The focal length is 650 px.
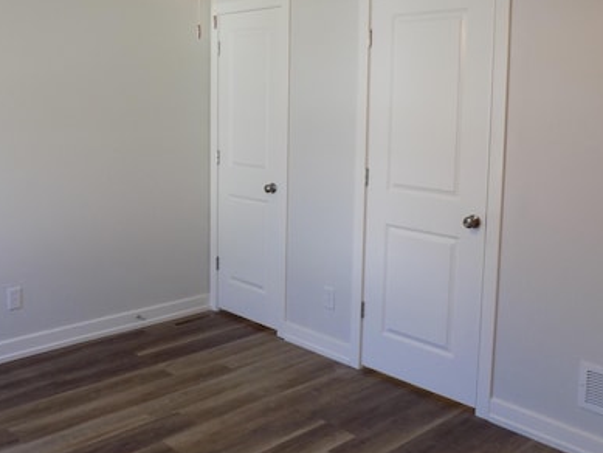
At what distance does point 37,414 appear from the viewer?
307 cm

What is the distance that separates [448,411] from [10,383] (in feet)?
7.29

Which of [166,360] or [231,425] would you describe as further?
[166,360]

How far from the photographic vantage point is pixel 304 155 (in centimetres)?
386

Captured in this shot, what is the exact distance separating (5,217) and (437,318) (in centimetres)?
237

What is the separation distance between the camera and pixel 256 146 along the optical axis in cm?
413

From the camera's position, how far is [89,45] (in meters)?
3.69

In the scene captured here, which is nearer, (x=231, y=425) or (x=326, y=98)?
(x=231, y=425)

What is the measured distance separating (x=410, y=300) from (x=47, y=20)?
2.50 meters

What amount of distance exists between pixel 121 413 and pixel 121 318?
110 cm

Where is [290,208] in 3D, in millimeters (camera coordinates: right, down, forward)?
(-70, -111, 3995)

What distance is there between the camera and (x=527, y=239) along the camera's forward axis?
118 inches

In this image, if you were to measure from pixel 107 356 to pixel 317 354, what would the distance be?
121cm

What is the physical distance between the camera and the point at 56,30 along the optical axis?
3.54 metres

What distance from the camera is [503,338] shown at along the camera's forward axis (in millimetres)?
3144

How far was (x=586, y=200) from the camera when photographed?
9.16 feet

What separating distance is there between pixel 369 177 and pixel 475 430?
4.30 ft

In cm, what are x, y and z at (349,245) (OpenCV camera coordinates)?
(26, 10, 371)

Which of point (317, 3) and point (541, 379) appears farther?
point (317, 3)

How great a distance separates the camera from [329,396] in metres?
3.42

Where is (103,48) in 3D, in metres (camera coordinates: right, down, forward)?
(-1.19, -1.06, 3.76)
